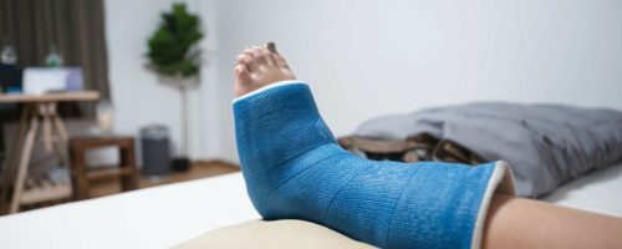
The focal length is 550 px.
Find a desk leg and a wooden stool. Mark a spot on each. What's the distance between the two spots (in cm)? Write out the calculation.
Desk leg: pixel (24, 163), depth: about 339.6 cm
Wooden stool: pixel (105, 173), depth: about 363.4 cm
Offset across the image: about 41.8 cm
Depth offset = 363.4 - 339.6 = 23.8 cm
Total distance = sqrt(offset across the image^2 + depth offset^2) = sqrt(41.8^2 + 23.8^2) = 48.1 cm
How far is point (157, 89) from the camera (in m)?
4.707
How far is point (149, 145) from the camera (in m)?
4.384
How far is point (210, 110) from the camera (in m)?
4.956
